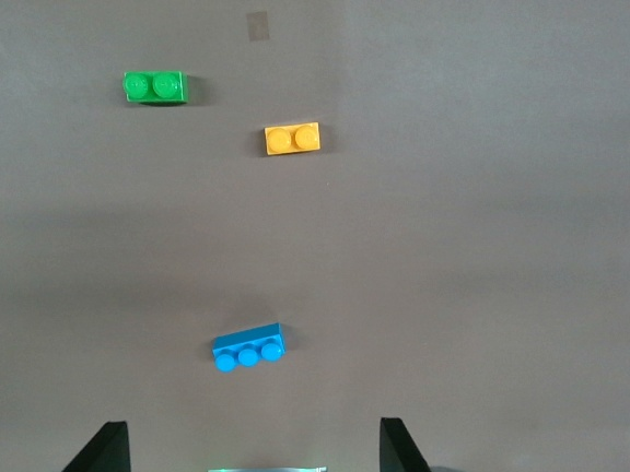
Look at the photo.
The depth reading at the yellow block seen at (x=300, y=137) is 49 centimeters.
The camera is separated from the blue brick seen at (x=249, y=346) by 58 centimeters.
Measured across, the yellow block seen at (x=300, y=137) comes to 3 centimeters.
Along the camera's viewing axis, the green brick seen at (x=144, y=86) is 46 centimeters out.
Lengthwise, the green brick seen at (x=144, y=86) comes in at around 7 centimeters.
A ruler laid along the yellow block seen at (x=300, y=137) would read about 6 centimeters.
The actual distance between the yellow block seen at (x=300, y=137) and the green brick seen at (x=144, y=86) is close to 18 centimeters.
